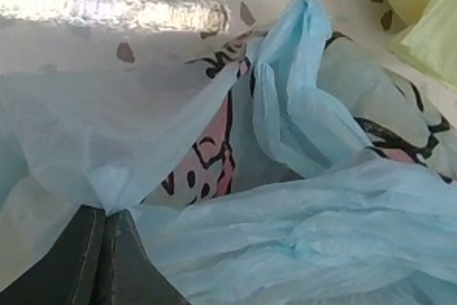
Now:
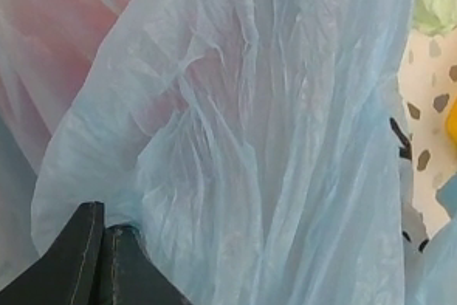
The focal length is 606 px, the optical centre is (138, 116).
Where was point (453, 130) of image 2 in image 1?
out of view
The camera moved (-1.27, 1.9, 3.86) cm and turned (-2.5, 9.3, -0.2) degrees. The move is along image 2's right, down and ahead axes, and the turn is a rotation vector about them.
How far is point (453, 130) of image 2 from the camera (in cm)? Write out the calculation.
In image 1: out of view, so can't triangulate
Depth by eye ≈ 41.4 cm
